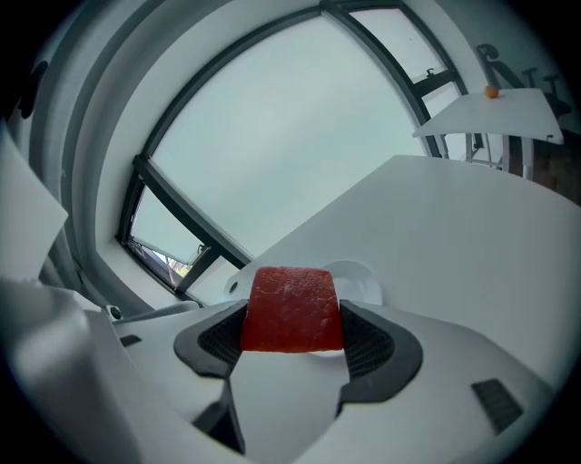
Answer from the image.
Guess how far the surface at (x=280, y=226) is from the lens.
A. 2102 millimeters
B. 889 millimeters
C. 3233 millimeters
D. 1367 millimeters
B.

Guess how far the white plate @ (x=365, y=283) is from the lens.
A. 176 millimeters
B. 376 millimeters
A.

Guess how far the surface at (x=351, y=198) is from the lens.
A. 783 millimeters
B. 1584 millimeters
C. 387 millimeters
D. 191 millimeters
C.

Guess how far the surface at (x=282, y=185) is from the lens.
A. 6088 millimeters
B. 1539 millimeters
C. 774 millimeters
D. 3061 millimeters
C.

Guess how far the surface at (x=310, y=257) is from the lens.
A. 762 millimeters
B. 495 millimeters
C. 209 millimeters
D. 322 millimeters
D.

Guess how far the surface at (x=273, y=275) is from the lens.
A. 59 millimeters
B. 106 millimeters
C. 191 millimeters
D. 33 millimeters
B.

